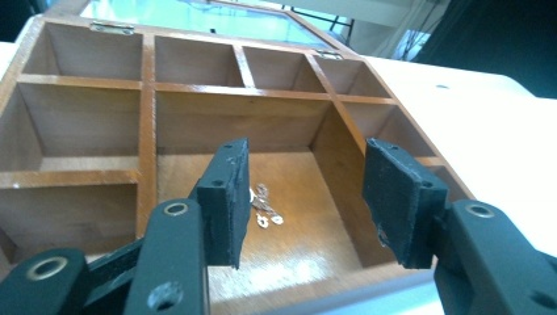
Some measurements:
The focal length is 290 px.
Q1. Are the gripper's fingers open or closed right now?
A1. They are open.

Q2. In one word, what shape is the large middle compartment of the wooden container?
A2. Rectangular

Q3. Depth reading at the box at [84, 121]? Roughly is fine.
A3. The depth is 0.17 m.

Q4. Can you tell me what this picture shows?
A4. A dark two-fingered gripper hovers over an open brown wooden box divided into compartments, with a small silvery item lying in the middle one.

